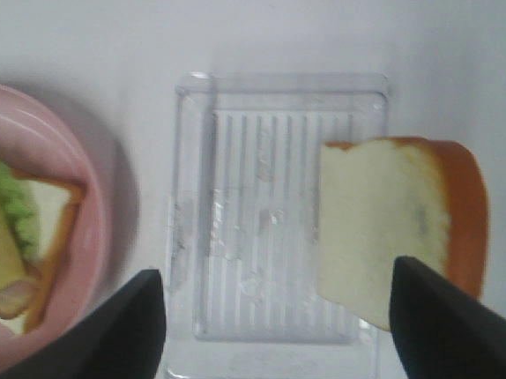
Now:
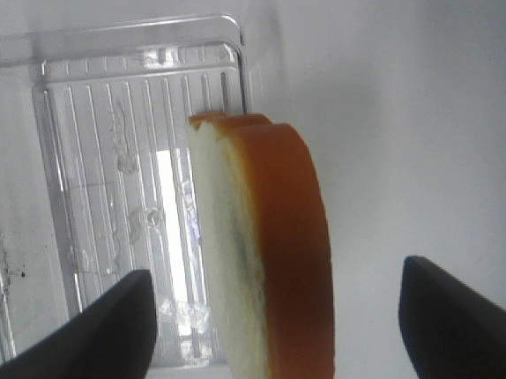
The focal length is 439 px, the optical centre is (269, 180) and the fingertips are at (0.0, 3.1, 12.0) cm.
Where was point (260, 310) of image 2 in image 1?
[440, 247]
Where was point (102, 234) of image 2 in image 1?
[234, 226]
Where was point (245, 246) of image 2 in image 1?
[426, 211]
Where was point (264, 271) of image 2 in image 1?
[451, 221]
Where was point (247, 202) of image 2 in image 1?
[435, 182]
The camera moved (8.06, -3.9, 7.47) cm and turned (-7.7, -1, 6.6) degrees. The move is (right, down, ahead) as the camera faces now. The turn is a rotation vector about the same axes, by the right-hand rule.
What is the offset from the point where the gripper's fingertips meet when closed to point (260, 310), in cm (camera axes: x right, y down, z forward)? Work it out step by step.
Same point in image 1: (440, 247)
Lens distortion: small
With the camera's turn undone = (440, 247) rotated by (7.7, 1, -6.6) degrees = (451, 167)
Parallax in x = 451 − 260 = 191 px
Pixels from centre = 451 − 269 = 182 px
Depth = (focal length × move right − pixels from centre × move ahead) / parallax = (439 × 8.06 − 182 × 7.47) / 191 = (3538.34 − 1359.54) / 191 = 2178.8 / 191 = 11.4 cm
Right of the camera = (x − centre x) × depth / focal length = (260 − 269) × 11.4 / 439 = -0.2 cm
Down from the camera = (y − centre y) × depth / focal length = (310 − 180) × 11.4 / 439 = 3.4 cm
From the fingertips = (right, down, depth) − fingertips = (-0.2, 3.4, 11.4) − (0.0, 3.1, 12.0) = (-0.2, 0.3, -0.6) cm
Would closing now pinch that exact spot? yes
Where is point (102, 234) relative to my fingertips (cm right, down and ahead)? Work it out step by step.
Same point in image 1: (234, 226)
Lens distortion: small
With the camera's turn undone = (234, 226) rotated by (7.7, 1, -6.6) degrees = (244, 170)
Parallax in x = 244 − 102 = 142 px
Pixels from centre = 244 − 269 = -25 px
Depth = (focal length × move right − pixels from centre × move ahead) / parallax = (439 × 8.06 − (-25) × 7.47) / 142 = (3538.34 − (-186.75)) / 142 = 3725.09 / 142 = 26.2 cm
Right of the camera = (x − centre x) × depth / focal length = (102 − 269) × 26.2 / 439 = -10.0 cm
Down from the camera = (y − centre y) × depth / focal length = (234 − 180) × 26.2 / 439 = 3.2 cm
From the fingertips = (right, down, depth) − fingertips = (-10.0, 3.2, 26.2) − (0.0, 3.1, 12.0) = (-10.0, 0.1, 14.2) cm
Would closing now pinch that exact spot? no
